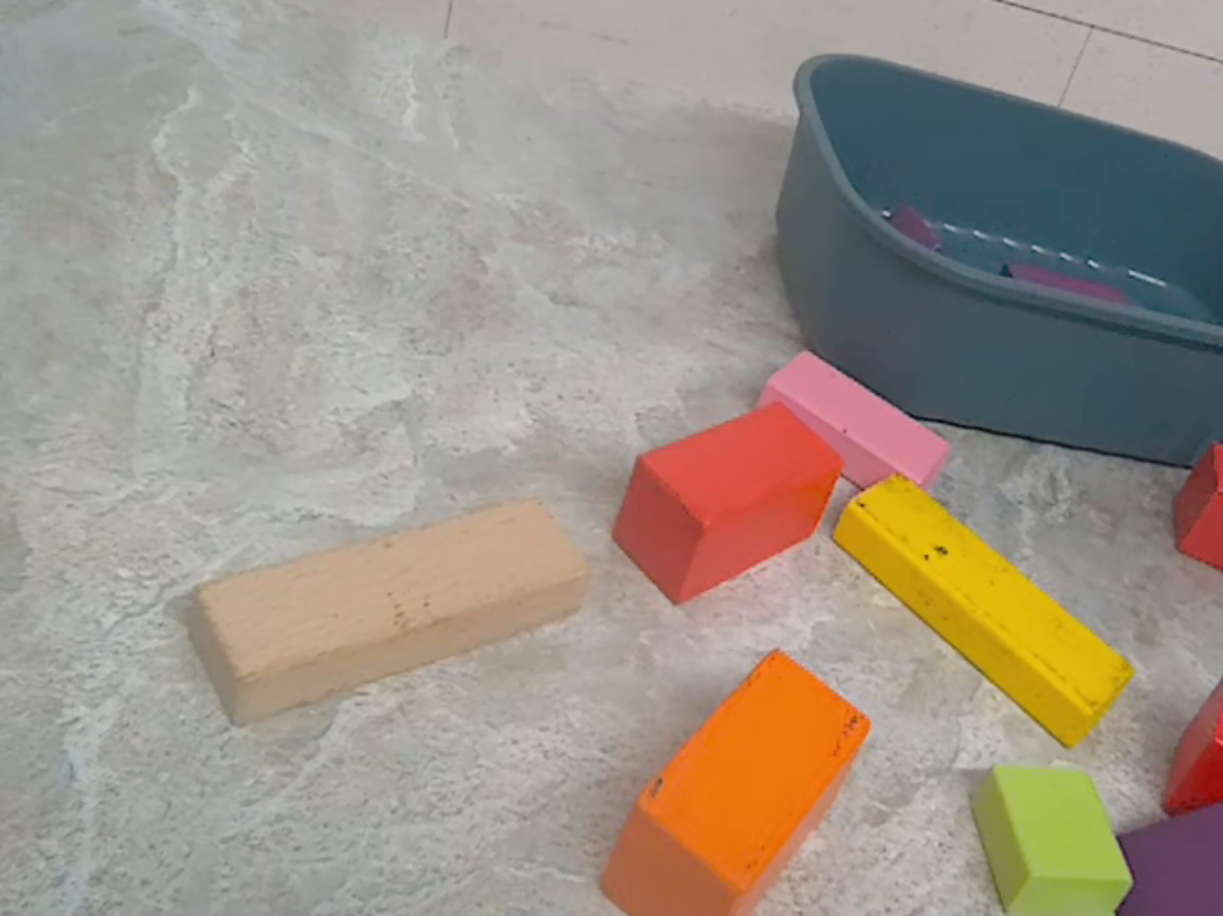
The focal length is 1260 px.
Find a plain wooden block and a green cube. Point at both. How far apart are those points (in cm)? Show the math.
Plain wooden block: at (332, 619), depth ~ 29.4 cm
Green cube: at (1047, 832), depth ~ 31.9 cm
Offset in the image plane ~ 18.0 cm
Depth offset = 31.9 - 29.4 = 2.5 cm
Distance = sqrt(offset in the image plane**2 + depth offset**2) = sqrt(18.0**2 + 2.5**2) = 18.2 cm
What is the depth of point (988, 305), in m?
0.44
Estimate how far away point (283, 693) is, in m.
0.28
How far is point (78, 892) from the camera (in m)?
0.24
